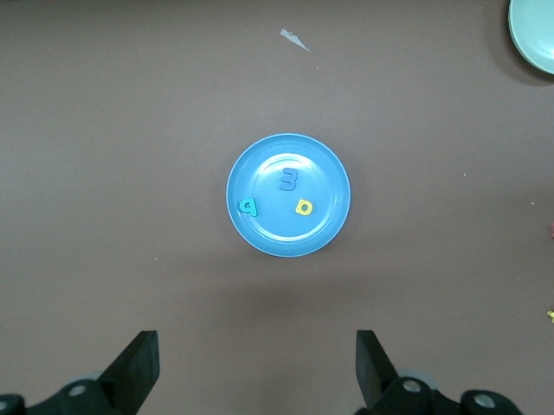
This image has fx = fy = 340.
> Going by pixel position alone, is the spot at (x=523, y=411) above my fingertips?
No.
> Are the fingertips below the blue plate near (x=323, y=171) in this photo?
Yes.
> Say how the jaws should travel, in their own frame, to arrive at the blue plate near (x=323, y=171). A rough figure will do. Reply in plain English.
You'd move 80 millimetres right, 93 millimetres up and 390 millimetres forward.
